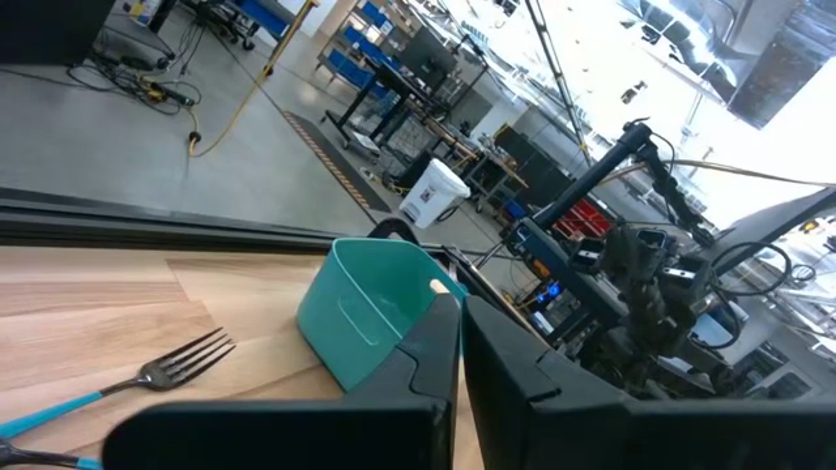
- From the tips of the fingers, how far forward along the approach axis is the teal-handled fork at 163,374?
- 11.0cm
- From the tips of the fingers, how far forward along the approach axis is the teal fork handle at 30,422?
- 5.2cm
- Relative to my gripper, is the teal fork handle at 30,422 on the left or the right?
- left
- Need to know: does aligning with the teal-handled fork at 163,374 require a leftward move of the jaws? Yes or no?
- yes
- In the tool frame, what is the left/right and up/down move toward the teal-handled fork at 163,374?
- 16.4cm to the left, 10.5cm down
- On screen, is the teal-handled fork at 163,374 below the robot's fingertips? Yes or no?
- yes
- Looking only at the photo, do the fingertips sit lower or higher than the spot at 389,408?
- higher
